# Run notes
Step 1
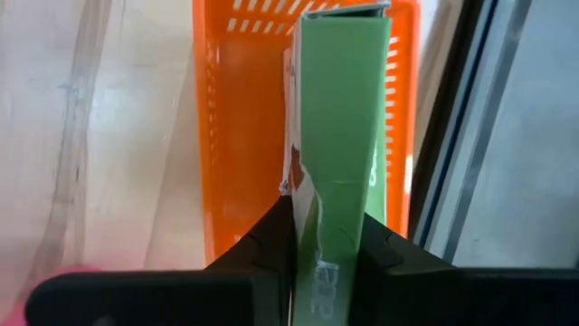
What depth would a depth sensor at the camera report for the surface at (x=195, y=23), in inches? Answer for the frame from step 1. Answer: The surface at (x=195, y=23) sits 4.7 inches from the camera.
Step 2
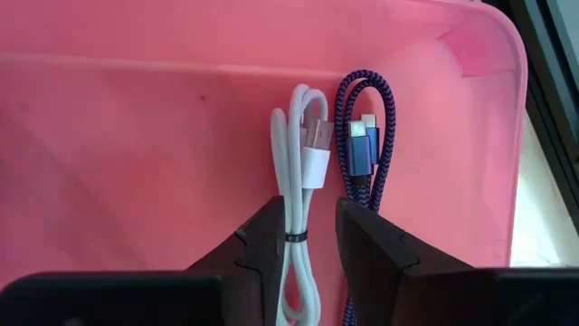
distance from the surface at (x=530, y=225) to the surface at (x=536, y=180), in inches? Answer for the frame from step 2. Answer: The surface at (x=530, y=225) and the surface at (x=536, y=180) sit about 1.2 inches from each other.
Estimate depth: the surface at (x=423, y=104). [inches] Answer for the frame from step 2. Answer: The z-distance from the camera to the surface at (x=423, y=104) is 6.1 inches.
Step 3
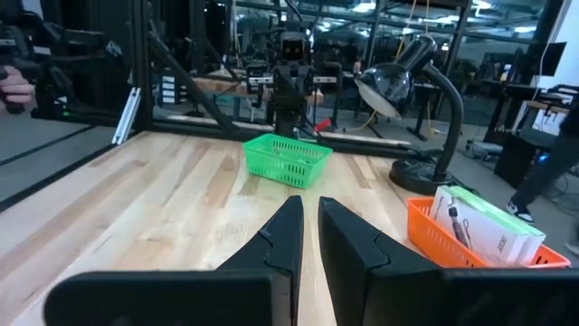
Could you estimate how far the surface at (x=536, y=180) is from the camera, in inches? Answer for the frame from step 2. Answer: The camera depth at the surface at (x=536, y=180) is 7.2 inches.
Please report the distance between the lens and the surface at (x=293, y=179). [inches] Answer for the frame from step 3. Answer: The depth of the surface at (x=293, y=179) is 21.0 inches.
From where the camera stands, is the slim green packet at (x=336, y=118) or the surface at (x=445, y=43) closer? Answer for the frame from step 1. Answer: Between the slim green packet at (x=336, y=118) and the surface at (x=445, y=43), the one closer to the camera is the slim green packet at (x=336, y=118).
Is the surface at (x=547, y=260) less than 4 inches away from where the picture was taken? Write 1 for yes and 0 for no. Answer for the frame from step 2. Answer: 0
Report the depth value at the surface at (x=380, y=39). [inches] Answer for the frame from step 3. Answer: The z-distance from the camera to the surface at (x=380, y=39) is 157.3 inches.
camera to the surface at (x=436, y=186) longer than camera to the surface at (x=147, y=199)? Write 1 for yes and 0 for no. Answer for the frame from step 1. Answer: 1
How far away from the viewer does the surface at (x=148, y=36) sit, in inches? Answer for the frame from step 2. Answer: The z-distance from the camera to the surface at (x=148, y=36) is 4.7 inches.
